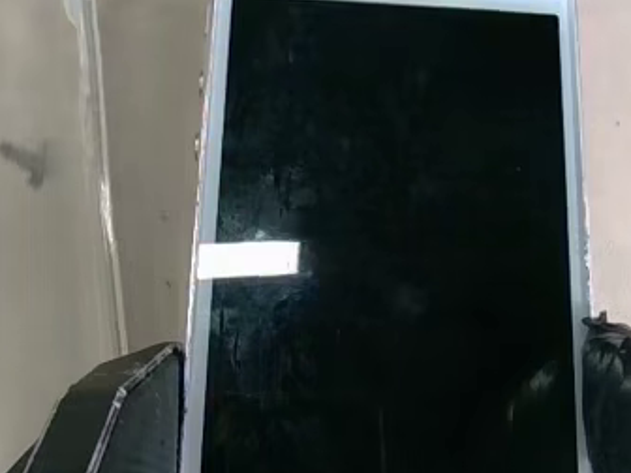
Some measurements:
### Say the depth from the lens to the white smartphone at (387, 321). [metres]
0.100m

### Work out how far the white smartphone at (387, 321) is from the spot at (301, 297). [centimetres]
1.2cm

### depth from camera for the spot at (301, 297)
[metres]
0.101m

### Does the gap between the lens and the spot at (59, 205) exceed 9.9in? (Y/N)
N

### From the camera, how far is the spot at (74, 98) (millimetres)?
125mm

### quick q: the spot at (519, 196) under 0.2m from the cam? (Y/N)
Y

